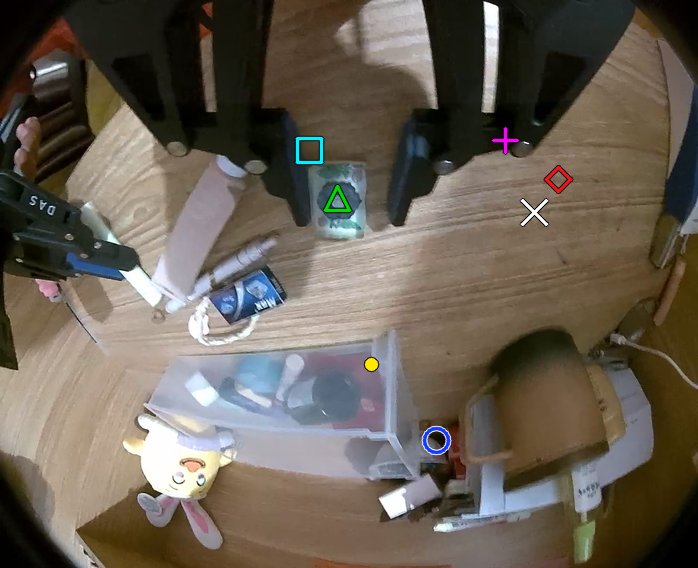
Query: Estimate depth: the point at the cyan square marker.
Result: 11.4 centimetres
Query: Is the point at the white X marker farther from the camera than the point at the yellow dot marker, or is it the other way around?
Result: the point at the yellow dot marker
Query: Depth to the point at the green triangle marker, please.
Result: 11.7 centimetres
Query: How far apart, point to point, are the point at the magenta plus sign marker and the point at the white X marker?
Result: 7.5 centimetres
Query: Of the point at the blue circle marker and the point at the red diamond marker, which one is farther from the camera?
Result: the point at the blue circle marker
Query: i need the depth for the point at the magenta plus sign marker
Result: 6.6 centimetres
